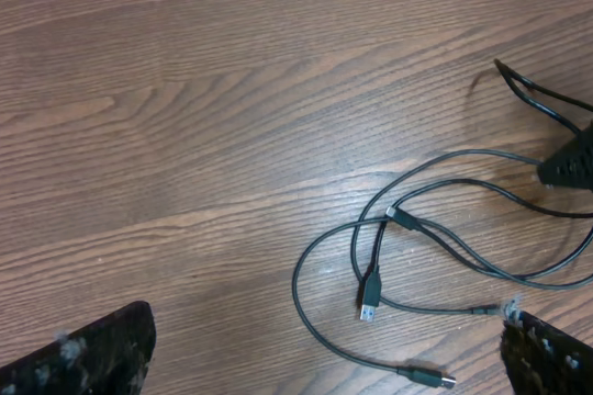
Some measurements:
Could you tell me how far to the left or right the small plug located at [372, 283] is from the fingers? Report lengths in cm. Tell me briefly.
Something like 3.4 cm to the right.
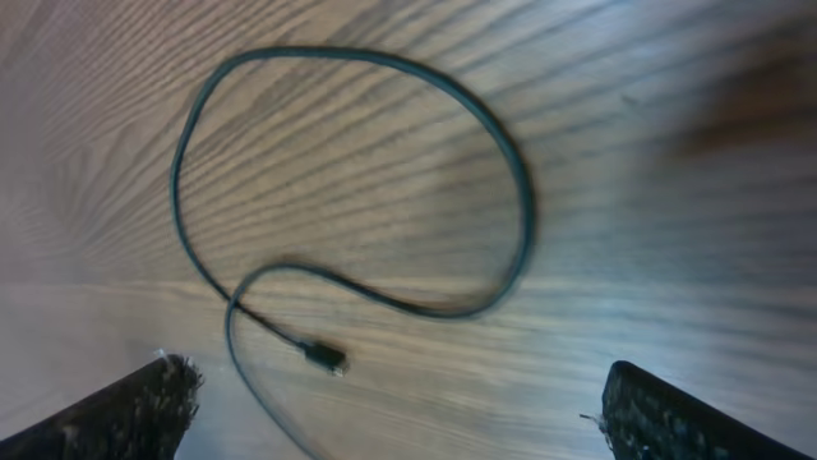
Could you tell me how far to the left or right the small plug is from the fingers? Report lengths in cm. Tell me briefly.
Something like 5.2 cm to the left.
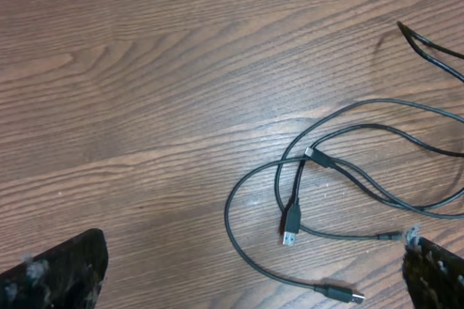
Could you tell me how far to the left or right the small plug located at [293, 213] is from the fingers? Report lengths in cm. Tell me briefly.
Something like 3.4 cm to the right.
